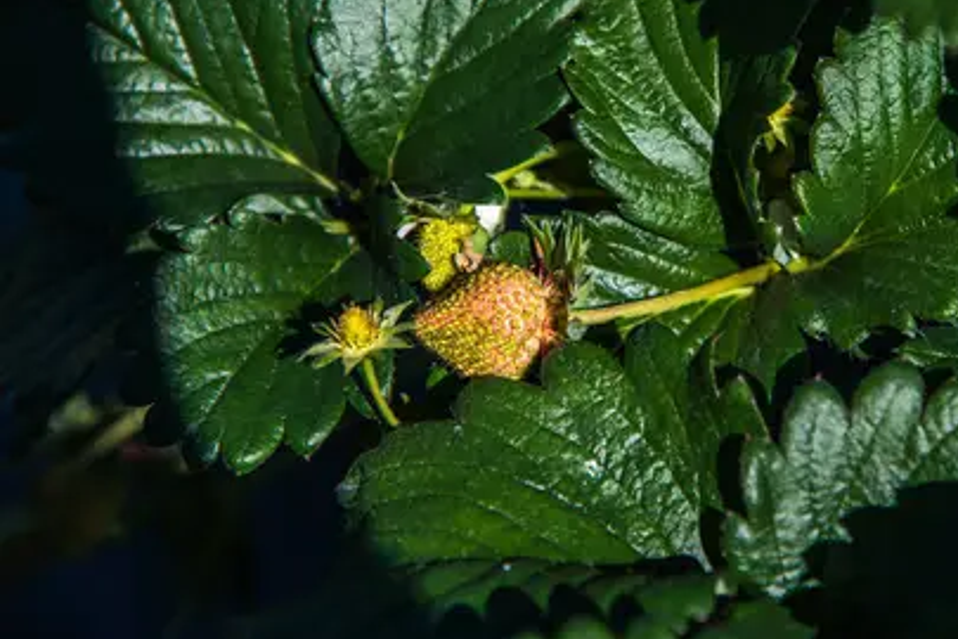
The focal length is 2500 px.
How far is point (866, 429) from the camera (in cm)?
39.8
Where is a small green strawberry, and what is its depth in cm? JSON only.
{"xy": [505, 311], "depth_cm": 41.6}
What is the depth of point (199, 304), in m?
0.440
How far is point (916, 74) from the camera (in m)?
0.426
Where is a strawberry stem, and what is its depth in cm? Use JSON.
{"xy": [687, 294], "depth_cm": 43.8}
